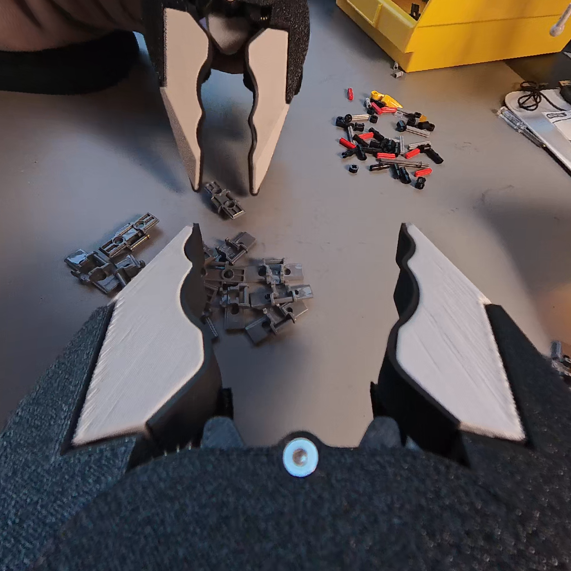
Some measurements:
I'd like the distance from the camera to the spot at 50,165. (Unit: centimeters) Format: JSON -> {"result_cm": 23.7}
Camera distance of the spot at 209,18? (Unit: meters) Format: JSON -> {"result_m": 0.181}
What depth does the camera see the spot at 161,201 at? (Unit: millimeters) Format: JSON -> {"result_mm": 228}
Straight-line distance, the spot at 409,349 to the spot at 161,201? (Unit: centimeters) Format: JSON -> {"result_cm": 20.8}
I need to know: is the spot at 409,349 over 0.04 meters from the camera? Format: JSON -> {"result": true}
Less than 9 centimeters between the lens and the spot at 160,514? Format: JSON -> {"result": true}
